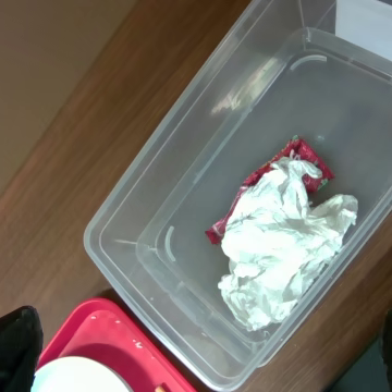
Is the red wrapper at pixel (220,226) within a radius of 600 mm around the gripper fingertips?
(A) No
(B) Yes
B
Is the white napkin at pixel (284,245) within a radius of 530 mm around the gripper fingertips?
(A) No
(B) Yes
B
